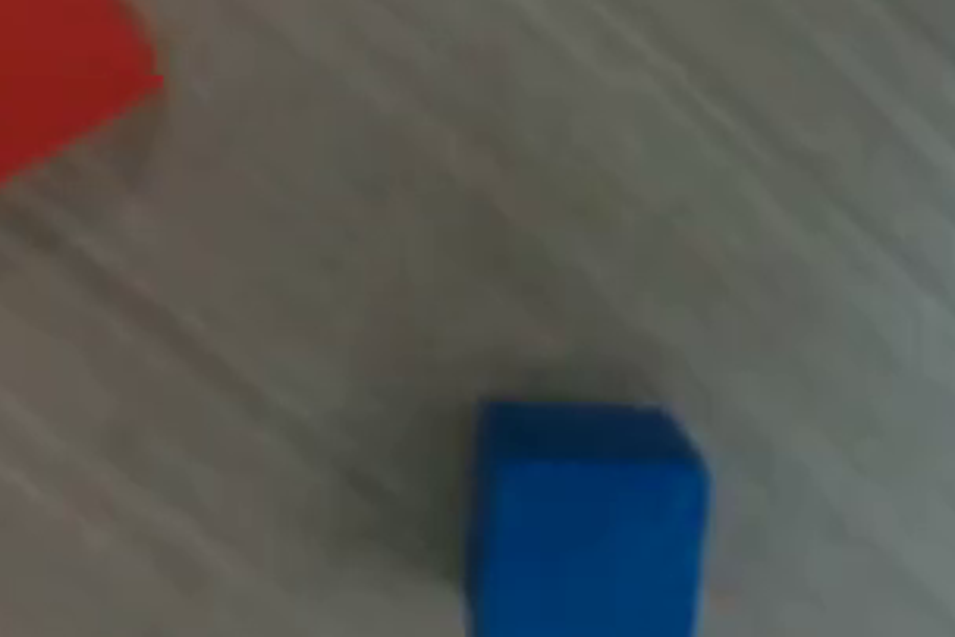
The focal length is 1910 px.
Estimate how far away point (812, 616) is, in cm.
25.4
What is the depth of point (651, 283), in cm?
24.4
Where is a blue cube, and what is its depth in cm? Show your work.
Position in the image: (592, 491)
Opposite edges: (473, 535), (702, 543)
Apparent size = √((702 − 473)² + (543 − 535)²) = 229 px
Real size ≈ 2.6 cm
Depth = focal length × real size ÷ apparent size = 1910 × 2.6 ÷ 229 = 21.7 cm
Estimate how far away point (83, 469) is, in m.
0.23
